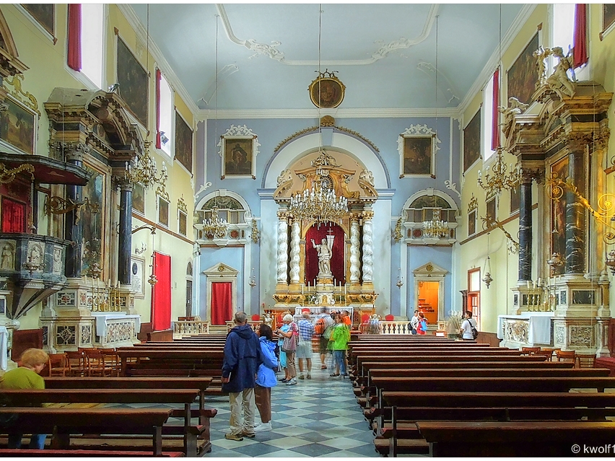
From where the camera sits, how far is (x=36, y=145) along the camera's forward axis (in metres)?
11.6

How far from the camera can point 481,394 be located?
5.41m

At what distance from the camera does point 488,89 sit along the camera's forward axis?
66.2 feet

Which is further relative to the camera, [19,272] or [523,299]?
[523,299]

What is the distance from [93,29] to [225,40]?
6.36 metres

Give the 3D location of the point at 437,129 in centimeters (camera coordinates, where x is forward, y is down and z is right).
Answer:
(2427, -378, 488)

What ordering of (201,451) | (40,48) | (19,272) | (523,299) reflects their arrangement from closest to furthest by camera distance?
(201,451) → (19,272) → (40,48) → (523,299)

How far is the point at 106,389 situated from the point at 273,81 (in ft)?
62.5

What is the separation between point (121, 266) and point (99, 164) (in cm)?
247

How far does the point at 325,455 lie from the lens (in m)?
6.14

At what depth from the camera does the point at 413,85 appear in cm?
2353

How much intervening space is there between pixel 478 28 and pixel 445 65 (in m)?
3.48

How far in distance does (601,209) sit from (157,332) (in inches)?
465

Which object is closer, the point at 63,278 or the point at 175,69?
the point at 63,278

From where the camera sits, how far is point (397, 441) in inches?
232

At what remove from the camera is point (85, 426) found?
4.87m

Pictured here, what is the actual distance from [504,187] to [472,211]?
26.3 feet

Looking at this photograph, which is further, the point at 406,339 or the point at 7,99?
the point at 406,339

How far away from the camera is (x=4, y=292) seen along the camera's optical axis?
9.46m

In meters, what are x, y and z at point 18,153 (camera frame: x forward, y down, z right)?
(10.73, -1.27, -4.75)

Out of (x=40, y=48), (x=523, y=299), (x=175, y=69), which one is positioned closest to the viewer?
(x=40, y=48)

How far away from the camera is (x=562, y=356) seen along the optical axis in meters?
10.4

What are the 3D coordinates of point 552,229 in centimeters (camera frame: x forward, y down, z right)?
(1344, -2, 509)
